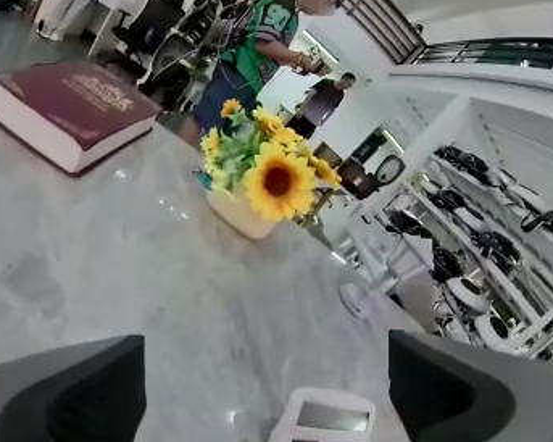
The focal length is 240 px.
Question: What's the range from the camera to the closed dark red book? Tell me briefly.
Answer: Relative to the camera, the closed dark red book sits at a depth of 193mm.

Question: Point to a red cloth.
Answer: I can't spot any red cloth.

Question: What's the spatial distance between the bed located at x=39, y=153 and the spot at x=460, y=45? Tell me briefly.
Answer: I don't see a bed.

